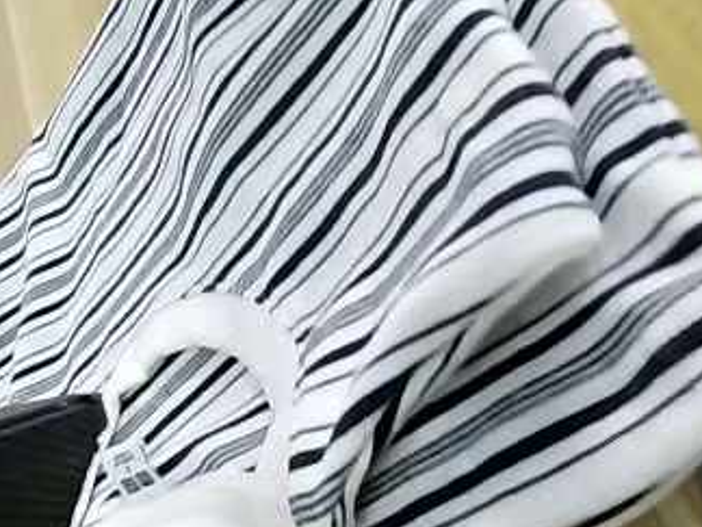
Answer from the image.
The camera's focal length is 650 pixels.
- Please identify which of the point at (258, 300) and the point at (542, 226) is nearest the camera.
- the point at (542, 226)
- Let me know the depth of the point at (460, 248). A rough figure will do. Say it as you would aloud.
- eleven centimetres
- Compute the norm of the vector from the point at (460, 248) to the point at (638, 137). A rough figure will do. Say it as you would aloud.
- three centimetres
- For this image, is the point at (9, 161) less than 80 centimetres away from the camera? Yes or no?
- yes
- What's the depth of the point at (618, 450) in this frame? A rough figure will do. Say it as you would aloud.
- nine centimetres
